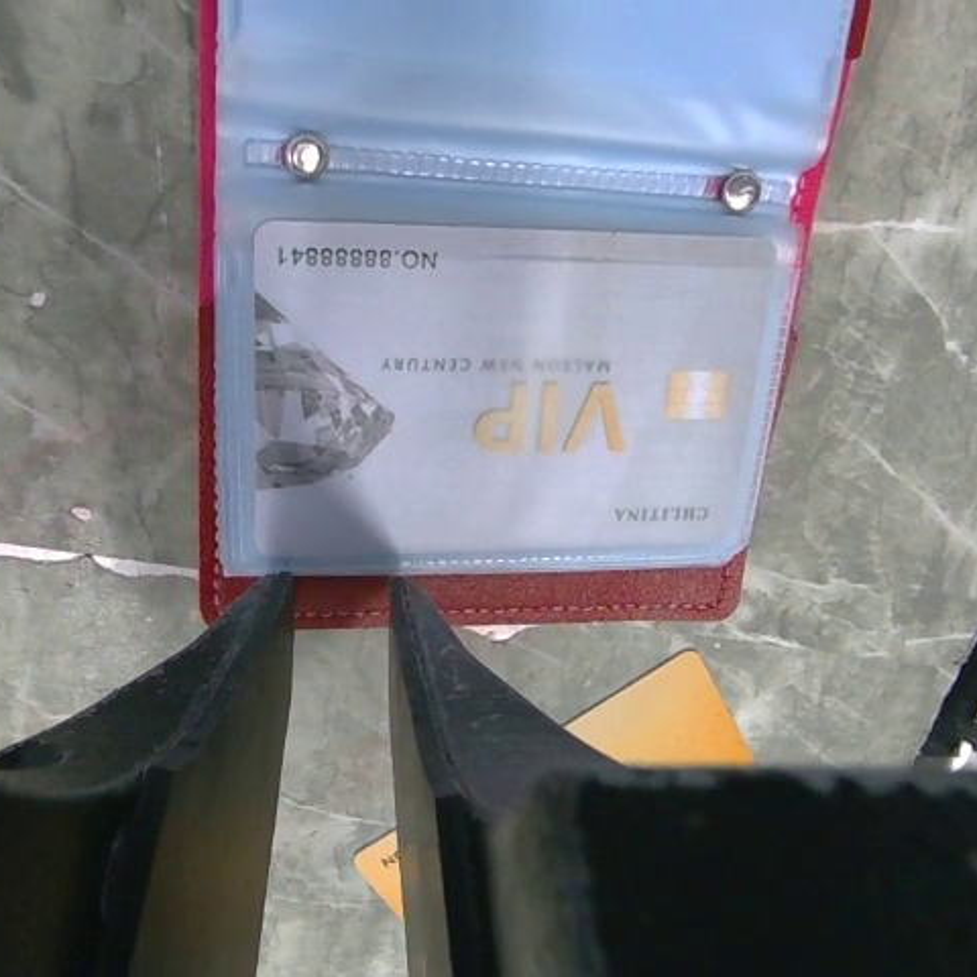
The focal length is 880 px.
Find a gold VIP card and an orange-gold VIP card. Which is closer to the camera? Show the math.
Gold VIP card: at (513, 377), depth ≈ 14.3 cm
Orange-gold VIP card: at (662, 723), depth ≈ 18.8 cm
Compare the depths: 14.3 < 18.8
Closer to the camera: gold VIP card
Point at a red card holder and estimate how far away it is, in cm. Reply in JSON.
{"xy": [615, 595], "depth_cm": 16.6}
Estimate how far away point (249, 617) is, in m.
0.121
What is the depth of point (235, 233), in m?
0.132
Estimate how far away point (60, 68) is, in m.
0.126
